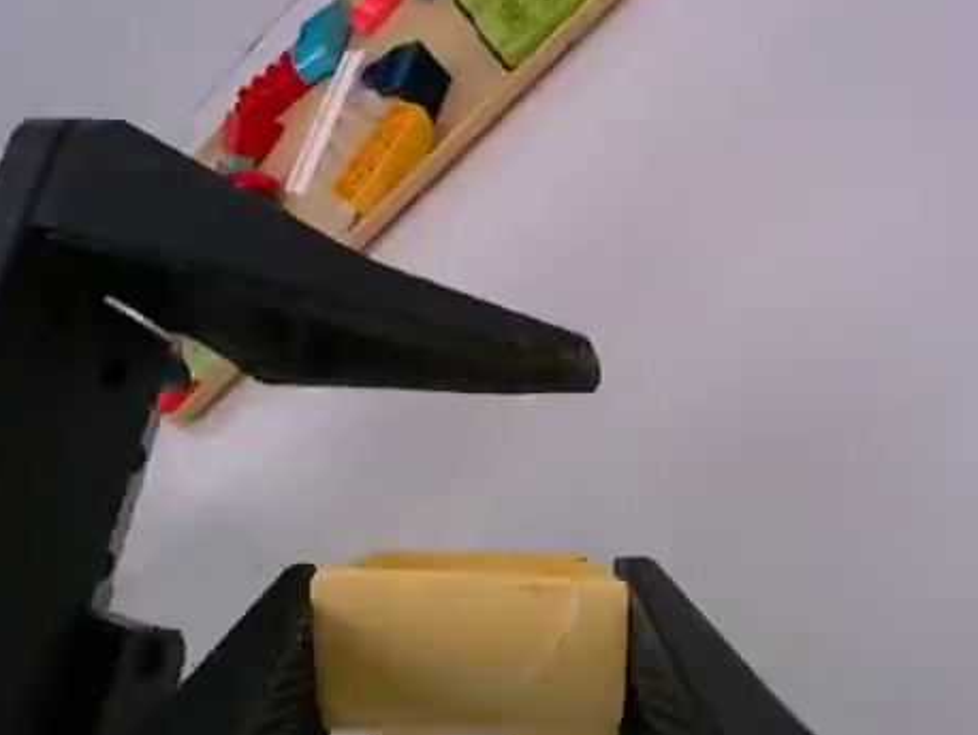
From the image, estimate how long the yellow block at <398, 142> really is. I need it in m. 0.061 metres
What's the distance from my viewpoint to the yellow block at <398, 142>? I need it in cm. 43.0 centimetres
